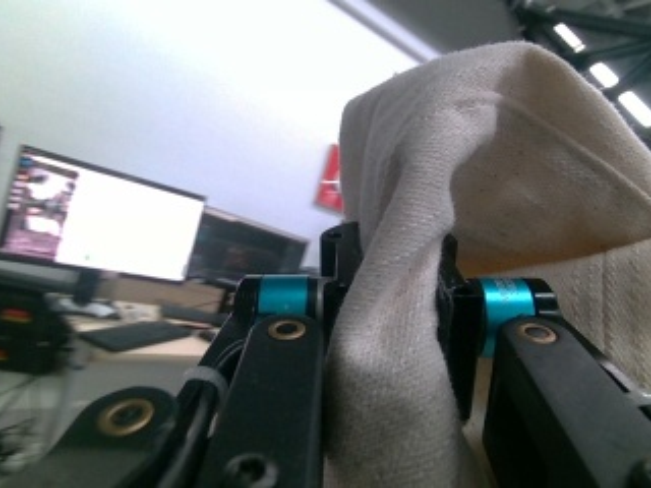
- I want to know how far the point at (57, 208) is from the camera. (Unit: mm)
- About 1469 mm
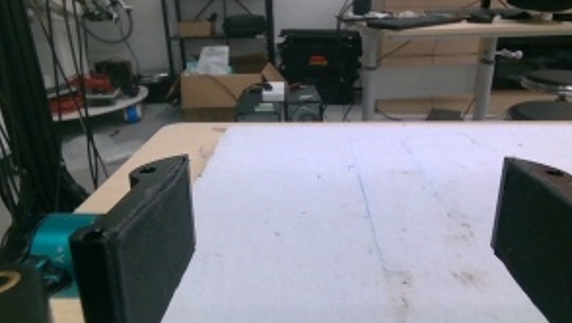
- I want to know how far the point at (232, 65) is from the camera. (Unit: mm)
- About 2741 mm
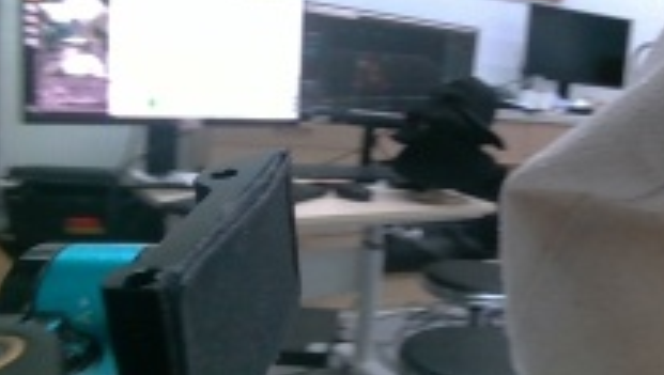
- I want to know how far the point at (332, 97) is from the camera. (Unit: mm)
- About 1988 mm
